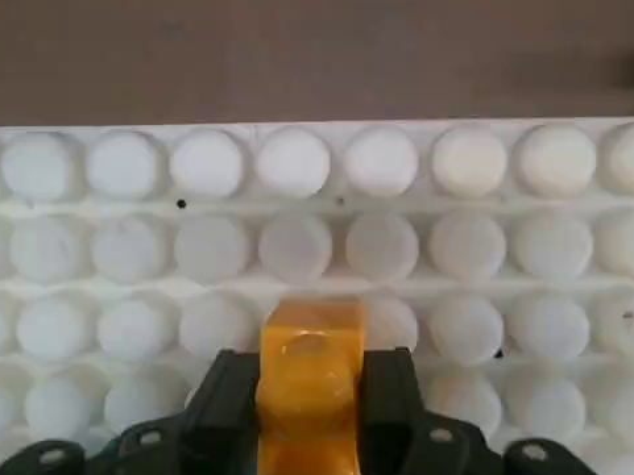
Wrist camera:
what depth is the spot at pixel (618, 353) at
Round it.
0.18 metres or so.
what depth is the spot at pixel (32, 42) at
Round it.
0.22 metres or so.
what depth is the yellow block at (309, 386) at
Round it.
0.12 metres or so.
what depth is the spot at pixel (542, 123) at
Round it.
0.19 metres or so.
